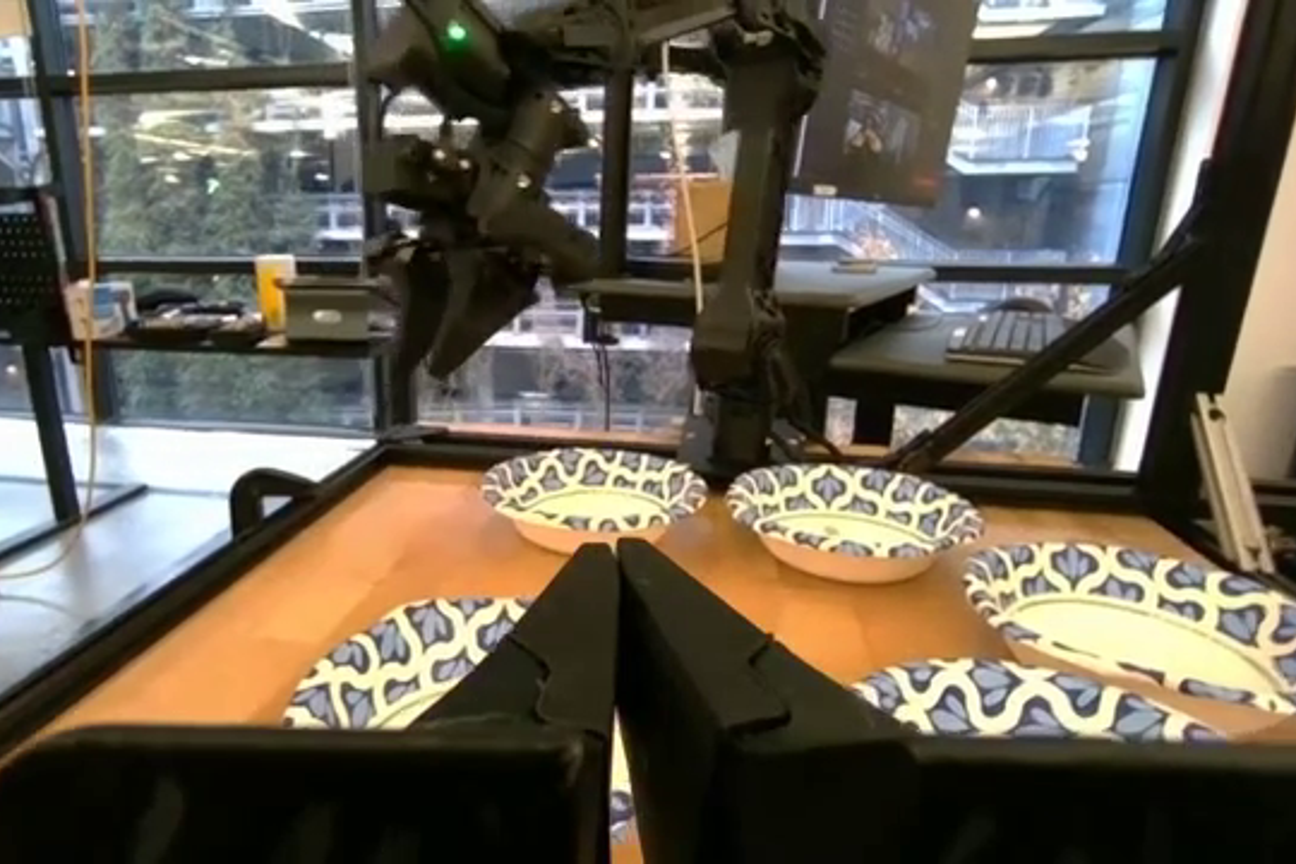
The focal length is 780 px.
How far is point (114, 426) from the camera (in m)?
3.545
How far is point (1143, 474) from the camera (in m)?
0.680
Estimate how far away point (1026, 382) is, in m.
0.707
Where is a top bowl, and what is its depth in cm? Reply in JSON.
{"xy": [826, 505], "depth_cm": 65.8}
